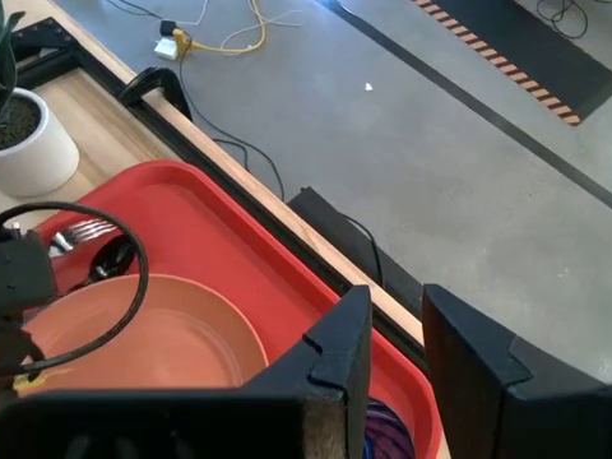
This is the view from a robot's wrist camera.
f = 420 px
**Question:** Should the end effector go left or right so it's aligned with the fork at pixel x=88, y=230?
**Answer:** Left

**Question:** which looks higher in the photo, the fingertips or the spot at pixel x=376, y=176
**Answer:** The spot at pixel x=376, y=176

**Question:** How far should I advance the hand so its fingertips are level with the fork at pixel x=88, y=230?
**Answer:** 0.316 m

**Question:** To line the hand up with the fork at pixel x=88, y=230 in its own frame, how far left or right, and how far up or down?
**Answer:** Left 0.304 m, down 0.100 m

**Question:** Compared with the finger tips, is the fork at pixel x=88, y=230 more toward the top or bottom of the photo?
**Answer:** Top

